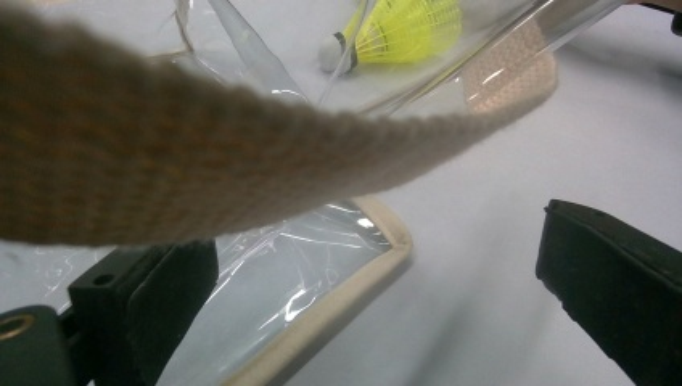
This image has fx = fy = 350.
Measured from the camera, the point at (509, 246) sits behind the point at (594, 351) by 3 cm.
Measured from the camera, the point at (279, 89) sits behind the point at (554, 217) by 17 cm.
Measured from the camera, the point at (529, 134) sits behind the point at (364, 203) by 7 cm.
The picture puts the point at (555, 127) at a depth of 25 cm.
